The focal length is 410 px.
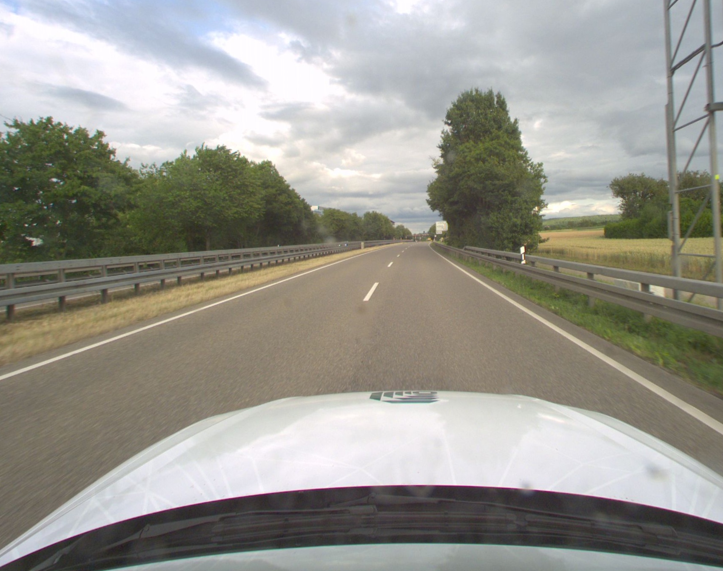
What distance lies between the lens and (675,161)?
615cm

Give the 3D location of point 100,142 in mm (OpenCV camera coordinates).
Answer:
(-17608, -9674, 28772)

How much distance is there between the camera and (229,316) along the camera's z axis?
8.40 m

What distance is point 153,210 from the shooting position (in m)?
36.2

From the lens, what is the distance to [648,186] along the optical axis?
204 ft

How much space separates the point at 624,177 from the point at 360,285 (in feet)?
218

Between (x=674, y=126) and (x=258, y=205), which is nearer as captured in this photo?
(x=674, y=126)

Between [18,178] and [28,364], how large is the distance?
24736mm

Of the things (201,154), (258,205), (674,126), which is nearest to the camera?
(674,126)

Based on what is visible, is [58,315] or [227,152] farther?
[227,152]

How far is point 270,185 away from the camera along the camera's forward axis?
5356cm

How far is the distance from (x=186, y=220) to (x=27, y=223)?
17.1m

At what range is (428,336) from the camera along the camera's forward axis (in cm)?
660

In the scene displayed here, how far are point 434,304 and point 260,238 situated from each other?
5095cm

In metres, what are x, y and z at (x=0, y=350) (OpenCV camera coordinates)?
(-5.07, 0.87, 6.49)

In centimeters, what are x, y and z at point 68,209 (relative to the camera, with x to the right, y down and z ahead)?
(-1937, -513, 2896)

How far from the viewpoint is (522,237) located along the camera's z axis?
22602mm

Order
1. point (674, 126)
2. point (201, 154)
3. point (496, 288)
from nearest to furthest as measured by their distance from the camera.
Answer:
point (674, 126) < point (496, 288) < point (201, 154)

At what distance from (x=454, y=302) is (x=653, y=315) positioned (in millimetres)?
4310

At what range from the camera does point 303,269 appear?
20.3 metres

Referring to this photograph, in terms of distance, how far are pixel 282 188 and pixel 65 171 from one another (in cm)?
2982

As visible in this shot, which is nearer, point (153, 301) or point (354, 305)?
point (354, 305)

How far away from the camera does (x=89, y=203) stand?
26.1 meters
